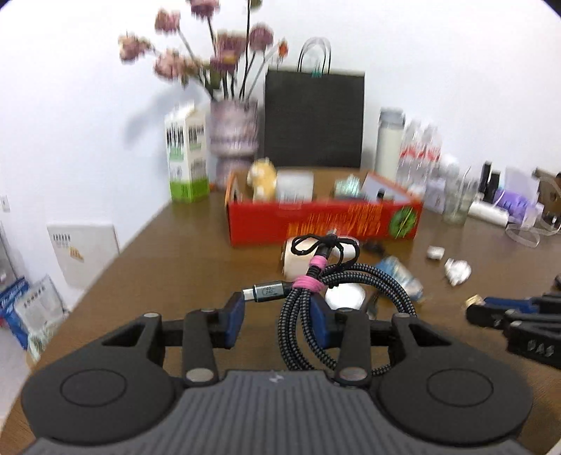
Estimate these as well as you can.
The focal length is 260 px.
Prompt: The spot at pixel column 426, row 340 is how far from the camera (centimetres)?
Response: 7.8

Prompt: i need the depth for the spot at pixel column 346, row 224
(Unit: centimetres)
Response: 39.3

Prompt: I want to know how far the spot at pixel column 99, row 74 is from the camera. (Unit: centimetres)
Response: 60.4

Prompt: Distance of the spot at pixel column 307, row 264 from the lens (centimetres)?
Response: 31.2

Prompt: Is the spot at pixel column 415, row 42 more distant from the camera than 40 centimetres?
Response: Yep.

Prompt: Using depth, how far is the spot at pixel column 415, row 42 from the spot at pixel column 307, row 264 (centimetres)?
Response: 79.4

